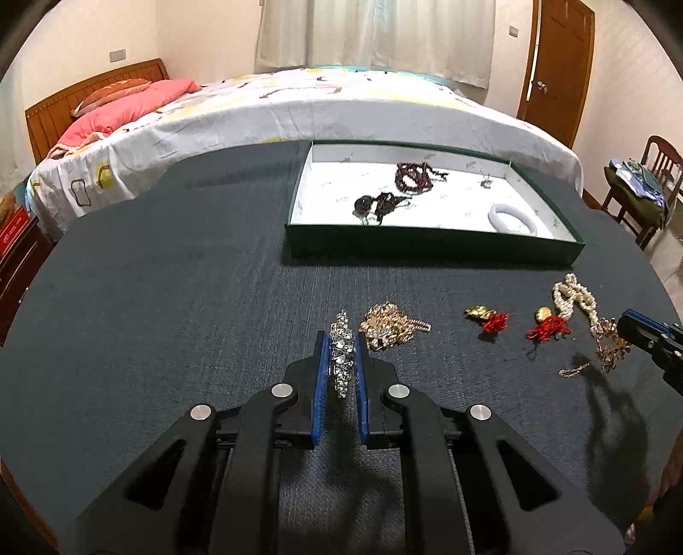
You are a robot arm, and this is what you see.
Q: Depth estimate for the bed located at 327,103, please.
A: That's 45.8 centimeters.
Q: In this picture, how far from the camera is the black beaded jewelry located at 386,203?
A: I'd say 27.1 centimeters.
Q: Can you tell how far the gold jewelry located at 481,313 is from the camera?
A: It's roughly 18.0 centimeters from the lens.
